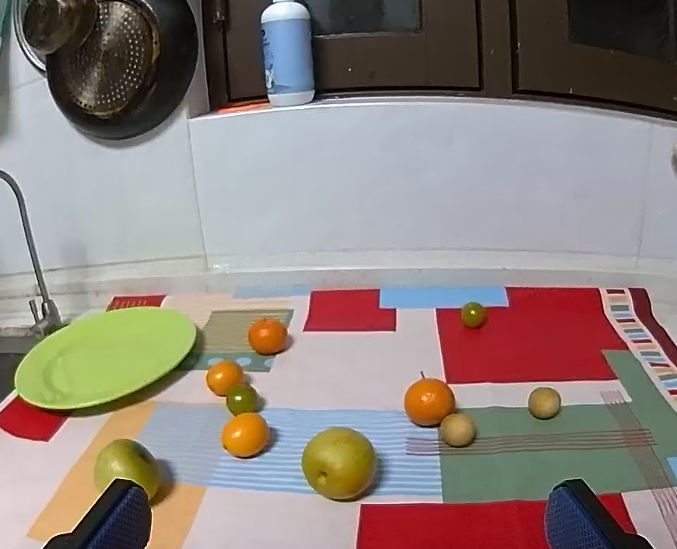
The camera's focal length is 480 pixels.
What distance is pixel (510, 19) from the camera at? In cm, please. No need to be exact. Looks like 54 cm.
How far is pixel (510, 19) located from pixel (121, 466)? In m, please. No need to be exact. That's roughly 0.65 m.
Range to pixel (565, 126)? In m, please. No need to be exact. Roughly 0.52 m from the viewpoint.
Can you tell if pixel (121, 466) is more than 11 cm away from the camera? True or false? true
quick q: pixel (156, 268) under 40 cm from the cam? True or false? false
